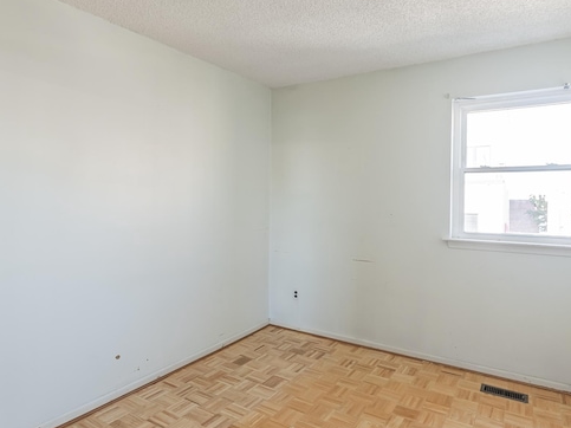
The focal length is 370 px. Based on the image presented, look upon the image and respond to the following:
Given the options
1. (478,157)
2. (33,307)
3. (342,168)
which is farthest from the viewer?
(342,168)

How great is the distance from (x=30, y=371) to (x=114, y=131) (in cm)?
153

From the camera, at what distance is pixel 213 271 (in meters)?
3.40

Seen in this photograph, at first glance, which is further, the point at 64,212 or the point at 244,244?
the point at 244,244

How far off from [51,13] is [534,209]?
353 centimetres

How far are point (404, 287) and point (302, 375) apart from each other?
116 cm

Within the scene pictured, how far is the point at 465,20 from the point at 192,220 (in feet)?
8.15

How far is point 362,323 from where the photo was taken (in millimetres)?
3565

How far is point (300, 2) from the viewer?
2.20 m

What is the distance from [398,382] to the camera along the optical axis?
2.85 meters

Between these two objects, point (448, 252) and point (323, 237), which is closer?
point (448, 252)

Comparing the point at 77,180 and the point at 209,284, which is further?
the point at 209,284

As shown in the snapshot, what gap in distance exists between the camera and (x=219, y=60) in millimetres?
3192

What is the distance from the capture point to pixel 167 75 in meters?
2.87

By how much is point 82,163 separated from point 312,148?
2.16 meters

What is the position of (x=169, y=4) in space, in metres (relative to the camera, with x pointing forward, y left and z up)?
(2.21, 0.70, 1.27)

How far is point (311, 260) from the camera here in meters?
3.85

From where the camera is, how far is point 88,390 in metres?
2.42

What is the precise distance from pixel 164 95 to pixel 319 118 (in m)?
1.55

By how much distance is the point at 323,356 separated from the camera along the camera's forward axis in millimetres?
3322

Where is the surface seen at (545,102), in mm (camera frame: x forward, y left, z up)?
(2792, -1948, 840)

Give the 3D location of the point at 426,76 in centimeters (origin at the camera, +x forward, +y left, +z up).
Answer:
(317, -120, 118)

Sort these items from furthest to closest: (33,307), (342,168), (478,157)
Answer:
(342,168)
(478,157)
(33,307)
